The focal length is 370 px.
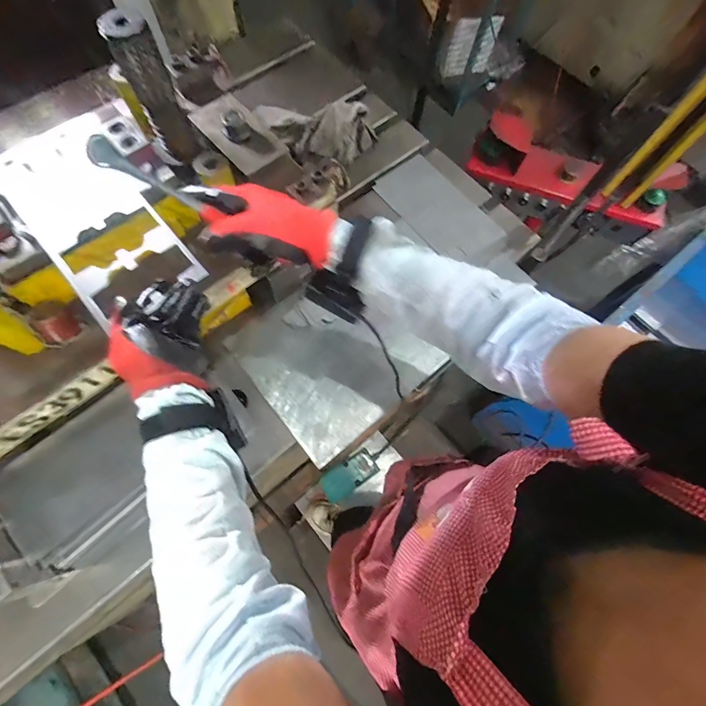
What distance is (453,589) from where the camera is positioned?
0.764ft

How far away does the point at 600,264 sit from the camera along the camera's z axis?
5.590ft

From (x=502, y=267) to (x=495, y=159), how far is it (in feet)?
1.927

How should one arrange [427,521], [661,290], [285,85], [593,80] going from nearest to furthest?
[427,521] → [285,85] → [661,290] → [593,80]

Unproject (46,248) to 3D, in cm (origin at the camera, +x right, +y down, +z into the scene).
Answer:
(-34.4, -11.7, 41.9)

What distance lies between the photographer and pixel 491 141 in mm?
1062

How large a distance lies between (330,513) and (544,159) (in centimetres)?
130.2

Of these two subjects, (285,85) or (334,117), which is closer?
(334,117)

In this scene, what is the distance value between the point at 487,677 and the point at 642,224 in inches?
50.85

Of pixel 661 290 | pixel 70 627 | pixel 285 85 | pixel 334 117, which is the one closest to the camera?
pixel 70 627

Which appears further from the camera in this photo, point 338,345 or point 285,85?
point 285,85

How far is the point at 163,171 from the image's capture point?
471 mm

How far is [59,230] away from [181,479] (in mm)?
338

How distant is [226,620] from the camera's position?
0.264 m

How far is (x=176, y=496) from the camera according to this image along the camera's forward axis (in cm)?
29.9

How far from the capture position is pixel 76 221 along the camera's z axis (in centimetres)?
43.4

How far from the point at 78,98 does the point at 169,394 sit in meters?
1.258

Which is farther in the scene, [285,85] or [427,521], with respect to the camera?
[285,85]

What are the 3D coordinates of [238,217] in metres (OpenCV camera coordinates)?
(-0.108, -0.128, 0.352)

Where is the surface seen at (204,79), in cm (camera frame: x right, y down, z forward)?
(-24.6, -45.2, 61.7)

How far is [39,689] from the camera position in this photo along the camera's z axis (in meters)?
1.047

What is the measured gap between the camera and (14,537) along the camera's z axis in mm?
438

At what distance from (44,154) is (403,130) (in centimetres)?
67.7
